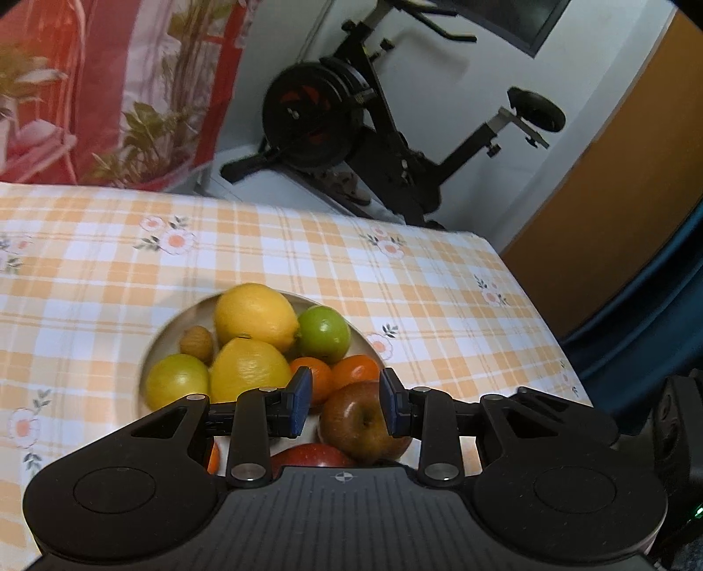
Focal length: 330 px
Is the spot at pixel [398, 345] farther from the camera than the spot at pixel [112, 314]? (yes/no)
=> yes
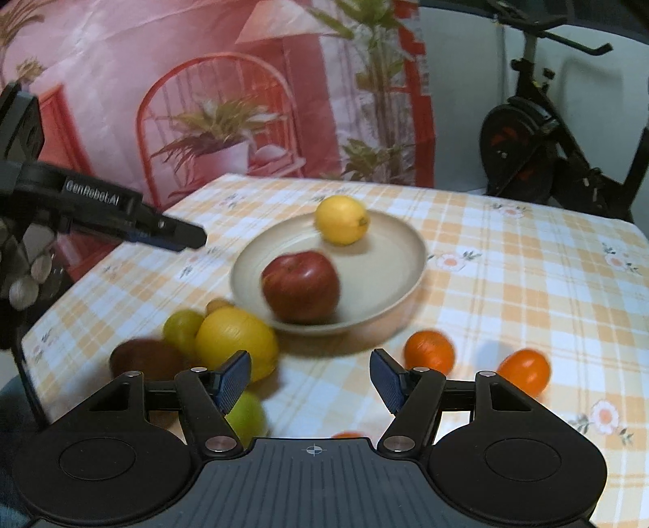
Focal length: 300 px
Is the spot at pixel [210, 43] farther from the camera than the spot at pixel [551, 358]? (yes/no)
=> yes
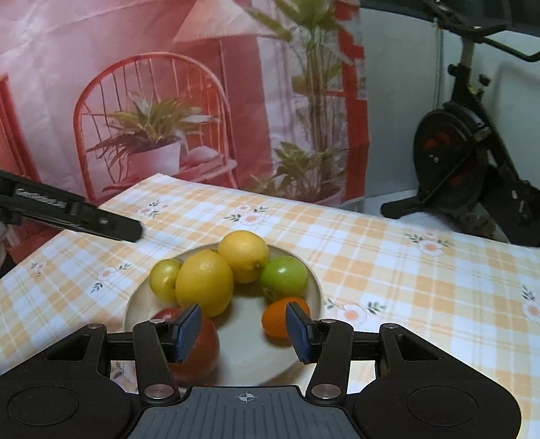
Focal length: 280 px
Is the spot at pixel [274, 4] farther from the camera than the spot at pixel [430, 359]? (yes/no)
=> yes
